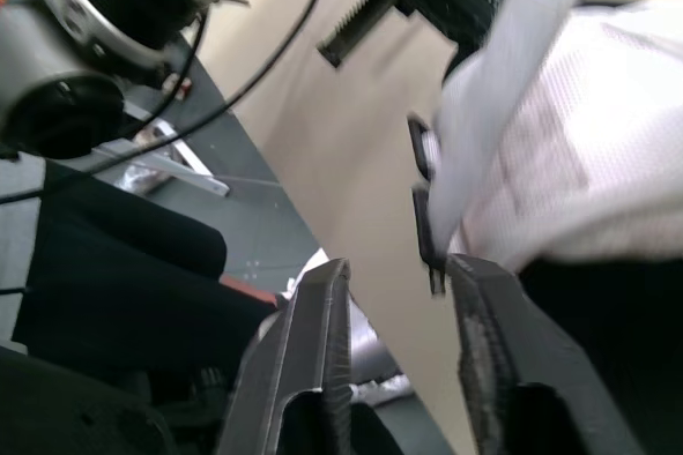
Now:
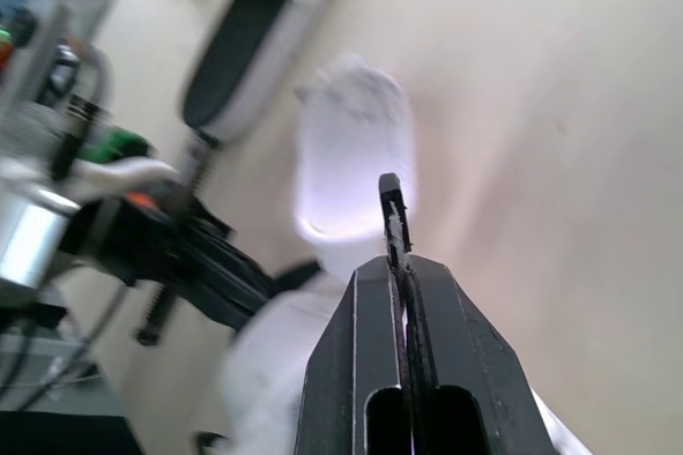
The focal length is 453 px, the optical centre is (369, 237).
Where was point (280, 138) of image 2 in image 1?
out of view
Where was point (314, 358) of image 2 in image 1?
on the gripper
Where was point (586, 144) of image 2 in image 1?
out of view
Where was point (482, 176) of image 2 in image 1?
out of view
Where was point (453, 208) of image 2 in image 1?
out of view
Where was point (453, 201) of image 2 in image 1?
out of view
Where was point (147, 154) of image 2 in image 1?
out of view
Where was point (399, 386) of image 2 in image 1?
on the gripper
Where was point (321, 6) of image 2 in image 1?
out of view
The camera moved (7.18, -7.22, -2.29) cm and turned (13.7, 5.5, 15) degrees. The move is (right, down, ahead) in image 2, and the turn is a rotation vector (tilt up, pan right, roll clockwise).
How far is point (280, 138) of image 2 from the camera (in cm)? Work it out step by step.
Match in image 1: out of view, so can't triangulate
Estimated depth: about 29.0 cm
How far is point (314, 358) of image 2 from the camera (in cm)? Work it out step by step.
Match in image 1: it moves with the camera, so can't triangulate
Estimated depth: about 6.8 cm
